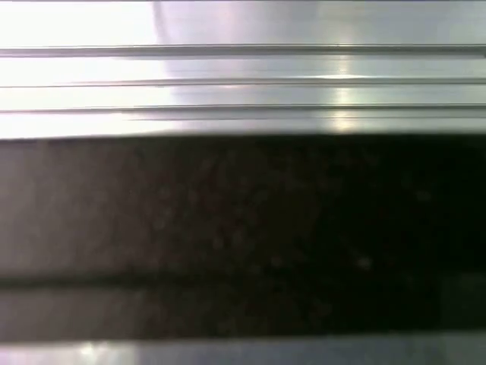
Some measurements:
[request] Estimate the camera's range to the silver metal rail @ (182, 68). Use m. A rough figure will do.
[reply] about 0.19m
